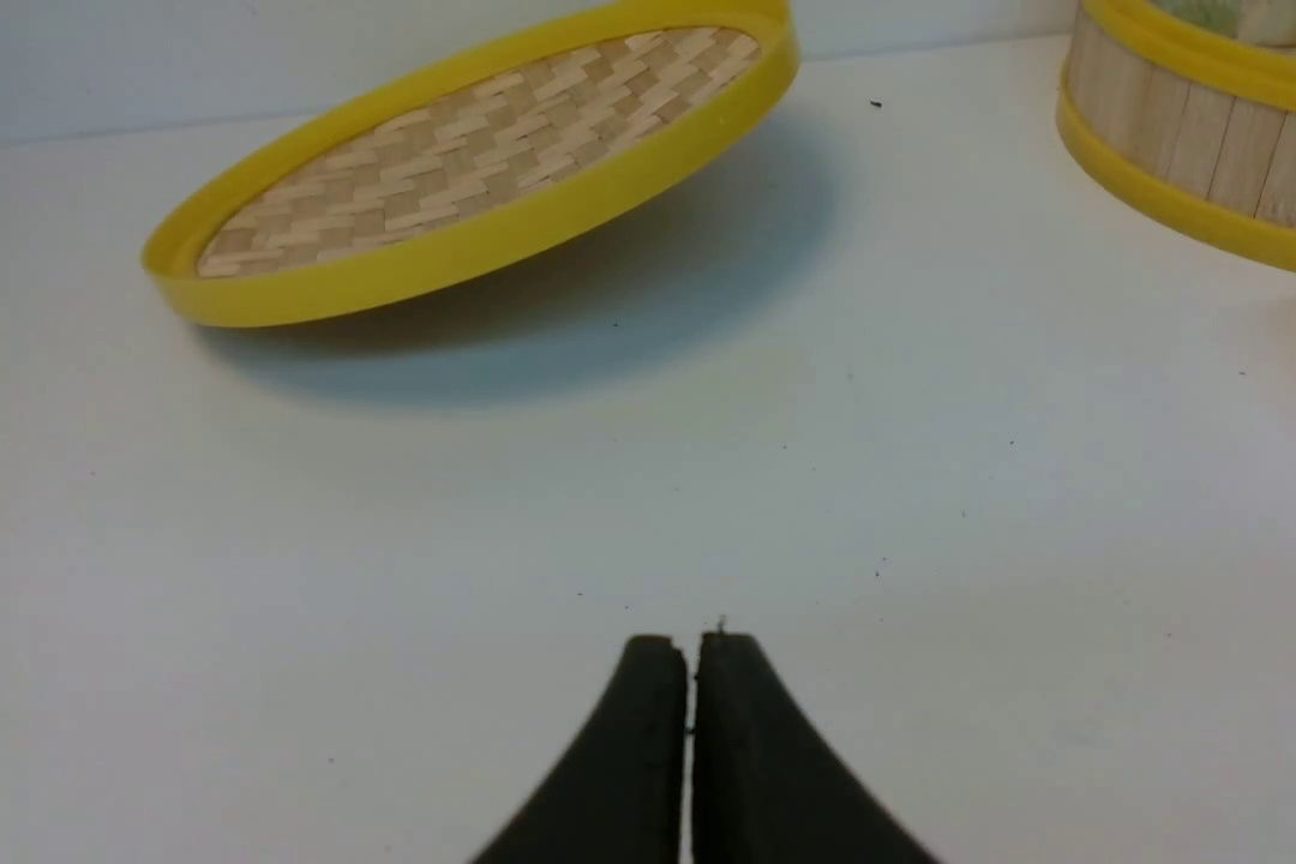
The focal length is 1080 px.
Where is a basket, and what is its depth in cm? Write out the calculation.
Location: (1263, 145)
Endpoints: (1220, 247), (1277, 53)
Span in the image = √((1277 - 1220)² + (247 - 53)²) = 202 px
Actual span ≈ 7.1 cm
Distance from the camera = focal length · actual span / span in the image = 1080 · 7.1 / 202 = 38.0 cm
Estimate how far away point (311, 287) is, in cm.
33.2
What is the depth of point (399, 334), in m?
0.409
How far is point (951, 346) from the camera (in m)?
0.379
